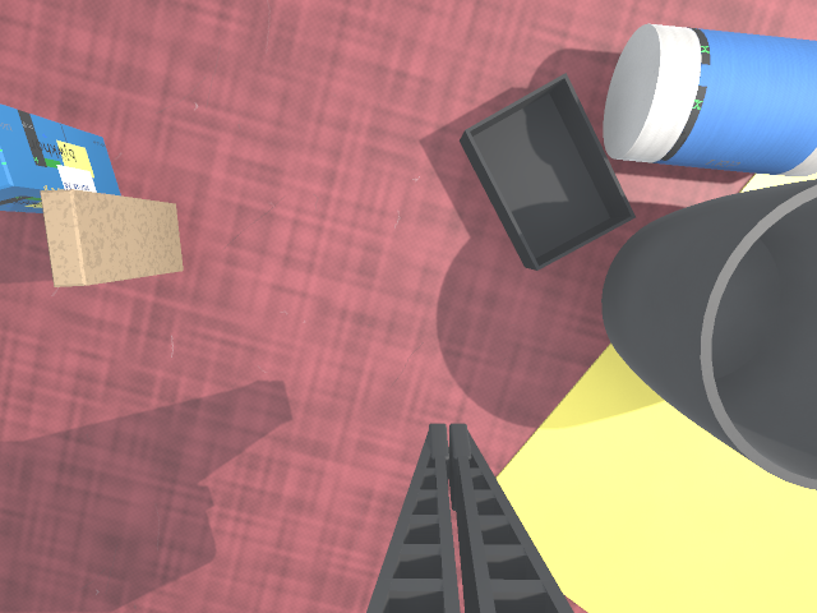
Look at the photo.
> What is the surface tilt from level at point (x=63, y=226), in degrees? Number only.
0
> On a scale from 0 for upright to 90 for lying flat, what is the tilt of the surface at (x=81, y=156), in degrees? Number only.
0
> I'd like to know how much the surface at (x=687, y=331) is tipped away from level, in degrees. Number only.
90
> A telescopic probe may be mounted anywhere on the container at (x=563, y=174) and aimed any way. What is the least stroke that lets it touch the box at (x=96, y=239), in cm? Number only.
13.7
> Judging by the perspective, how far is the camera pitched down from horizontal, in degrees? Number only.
82
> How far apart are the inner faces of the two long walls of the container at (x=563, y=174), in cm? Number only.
4.5
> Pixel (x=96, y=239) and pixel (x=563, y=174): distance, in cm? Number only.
19.6
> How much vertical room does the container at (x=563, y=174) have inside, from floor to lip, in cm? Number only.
2.3
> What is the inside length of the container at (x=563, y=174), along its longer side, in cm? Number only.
6.4
